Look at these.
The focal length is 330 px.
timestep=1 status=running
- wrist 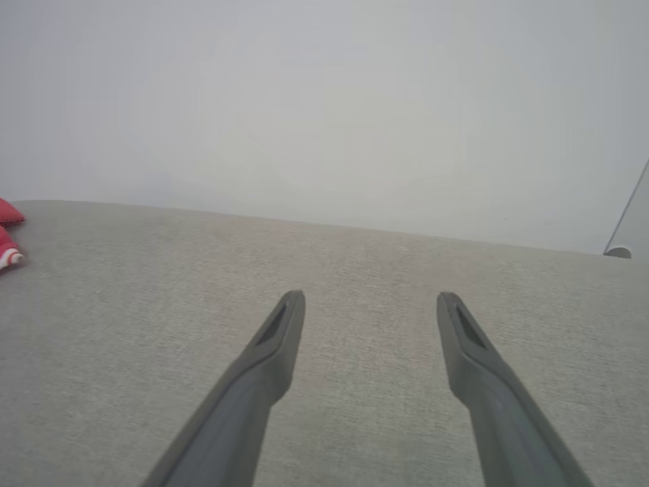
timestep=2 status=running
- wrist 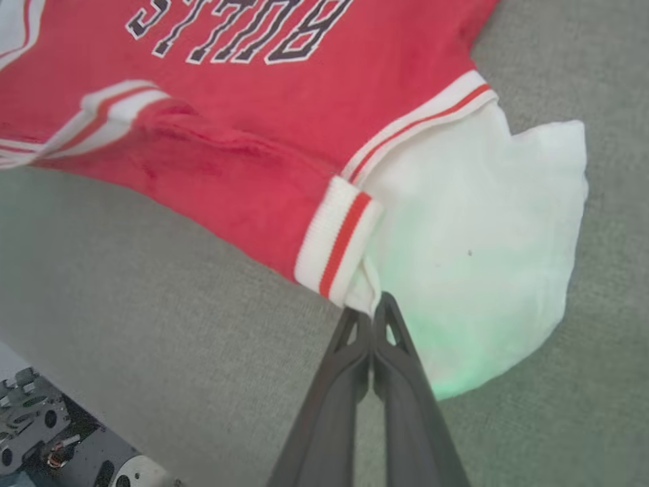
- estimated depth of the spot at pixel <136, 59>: 24.9 cm
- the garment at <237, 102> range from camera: 21.7 cm
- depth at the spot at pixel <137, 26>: 25.8 cm
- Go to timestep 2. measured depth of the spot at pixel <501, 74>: 17.7 cm
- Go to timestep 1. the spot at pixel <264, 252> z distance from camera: 35.0 cm
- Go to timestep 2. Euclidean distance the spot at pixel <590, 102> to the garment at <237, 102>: 19.7 cm
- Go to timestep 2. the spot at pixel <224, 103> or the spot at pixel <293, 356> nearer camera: the spot at pixel <293, 356>
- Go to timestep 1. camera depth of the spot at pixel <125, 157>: 67.4 cm
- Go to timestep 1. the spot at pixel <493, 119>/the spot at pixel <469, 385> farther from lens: the spot at pixel <493, 119>
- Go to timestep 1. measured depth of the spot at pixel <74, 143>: 69.4 cm
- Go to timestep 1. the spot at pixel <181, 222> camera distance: 43.5 cm
